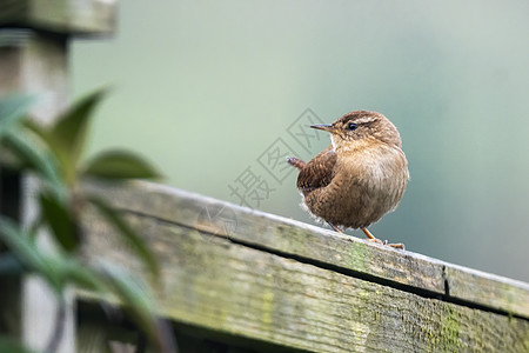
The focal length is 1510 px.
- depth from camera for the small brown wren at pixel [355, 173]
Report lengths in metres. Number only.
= 0.868
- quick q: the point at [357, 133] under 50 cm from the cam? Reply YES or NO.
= NO
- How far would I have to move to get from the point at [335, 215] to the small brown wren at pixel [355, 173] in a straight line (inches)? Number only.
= 1.2
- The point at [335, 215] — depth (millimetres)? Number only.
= 883
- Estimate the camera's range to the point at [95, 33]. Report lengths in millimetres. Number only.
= 456
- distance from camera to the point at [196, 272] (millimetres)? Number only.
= 492
